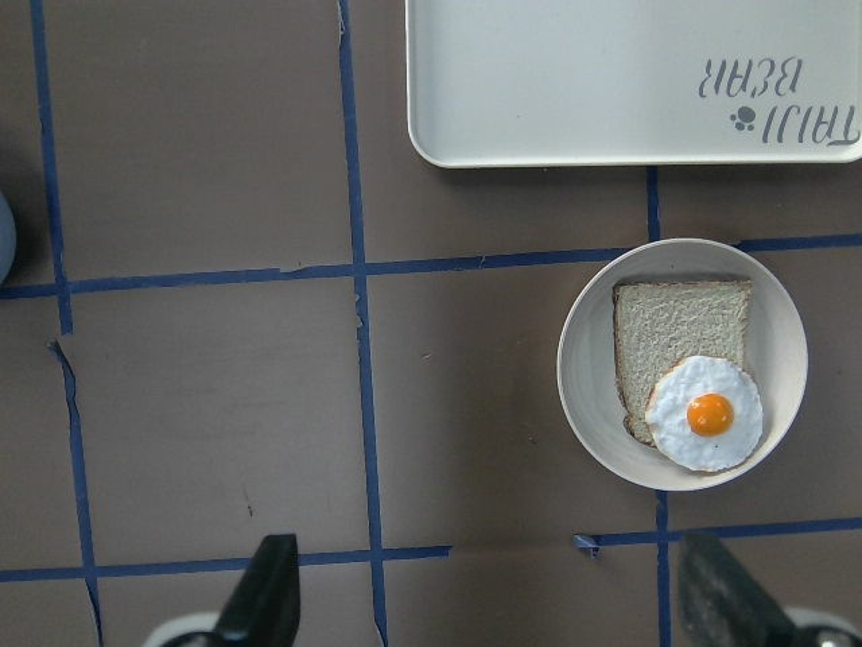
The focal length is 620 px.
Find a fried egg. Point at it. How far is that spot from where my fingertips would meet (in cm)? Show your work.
Where the fingertips would meet: pixel (483, 550), depth ≈ 16.0 cm
Fried egg: pixel (705, 411), depth ≈ 48.6 cm
Ahead = object depth - fingertip depth = 48.6 - 16.0 = 32.6 cm
Right of the fingertips ≈ 19.8 cm
Down from the fingertips ≈ 0.9 cm
Distance = √(ahead² + right² + down²) = √(32.6² + 19.8² + 0.9²) = 38.2 cm
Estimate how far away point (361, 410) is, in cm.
51.7
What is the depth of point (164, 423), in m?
0.516
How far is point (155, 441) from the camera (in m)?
0.517
